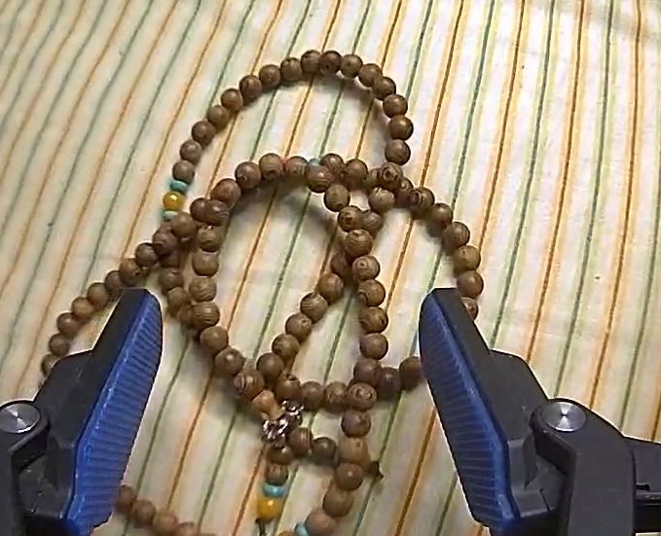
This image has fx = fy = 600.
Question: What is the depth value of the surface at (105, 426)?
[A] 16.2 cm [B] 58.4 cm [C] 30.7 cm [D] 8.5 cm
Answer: D

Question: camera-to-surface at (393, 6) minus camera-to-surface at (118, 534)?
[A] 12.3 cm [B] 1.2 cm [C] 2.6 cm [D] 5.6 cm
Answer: C

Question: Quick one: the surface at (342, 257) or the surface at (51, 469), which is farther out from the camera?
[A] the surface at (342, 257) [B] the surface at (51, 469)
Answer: A

